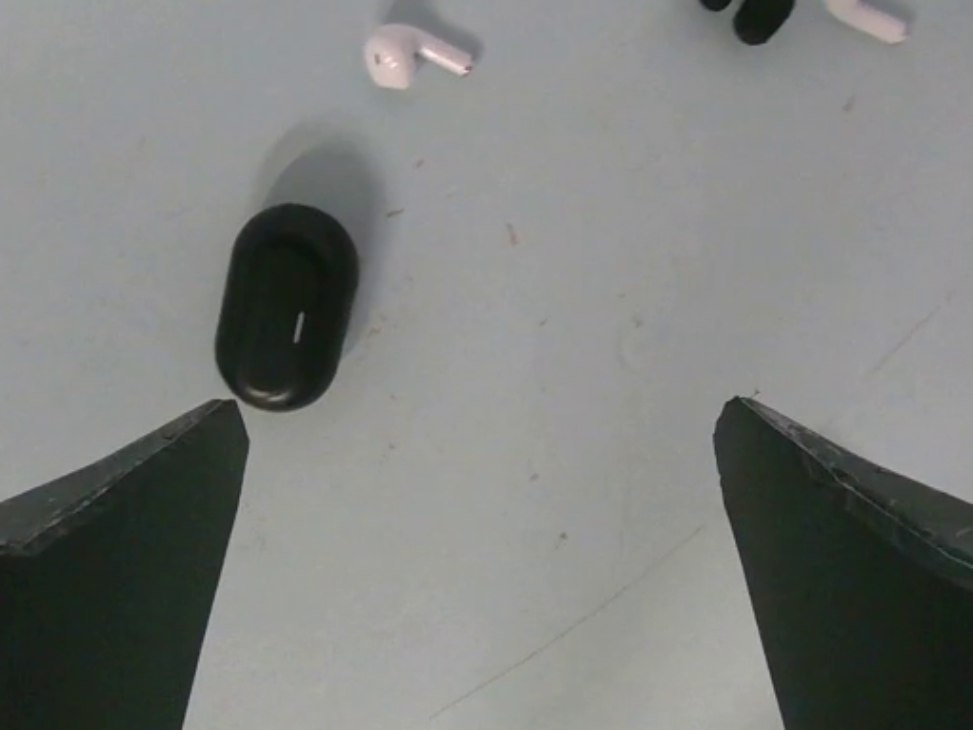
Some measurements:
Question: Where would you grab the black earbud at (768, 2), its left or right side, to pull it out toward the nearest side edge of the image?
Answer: right

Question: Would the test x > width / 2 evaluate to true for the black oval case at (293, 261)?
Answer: no

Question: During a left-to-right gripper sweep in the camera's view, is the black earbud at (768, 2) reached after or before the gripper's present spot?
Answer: after

